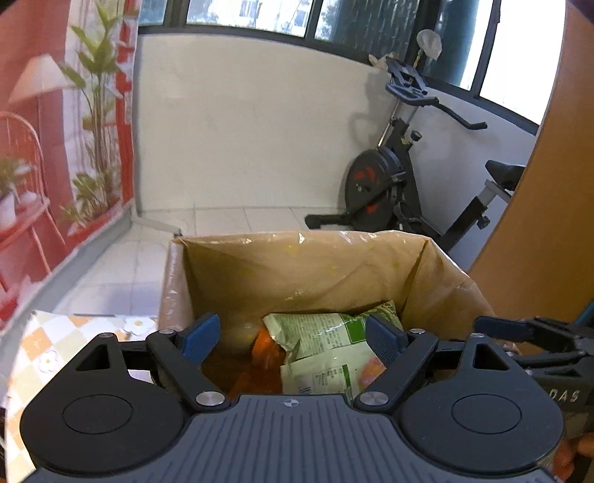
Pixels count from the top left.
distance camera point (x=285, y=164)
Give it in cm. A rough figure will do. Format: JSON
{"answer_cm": 156}
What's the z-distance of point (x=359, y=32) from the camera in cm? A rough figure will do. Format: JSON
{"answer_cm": 125}
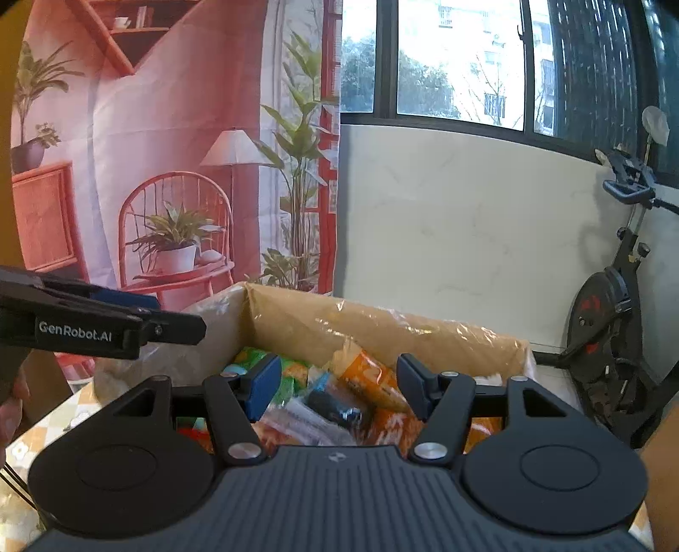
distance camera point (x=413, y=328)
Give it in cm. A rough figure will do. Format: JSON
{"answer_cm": 27}
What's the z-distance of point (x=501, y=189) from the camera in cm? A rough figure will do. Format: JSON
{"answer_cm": 127}
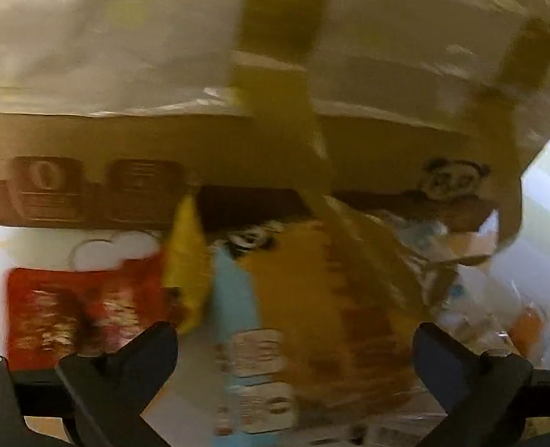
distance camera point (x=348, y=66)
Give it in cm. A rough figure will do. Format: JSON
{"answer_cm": 15}
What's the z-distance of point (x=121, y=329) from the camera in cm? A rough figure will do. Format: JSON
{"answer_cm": 18}
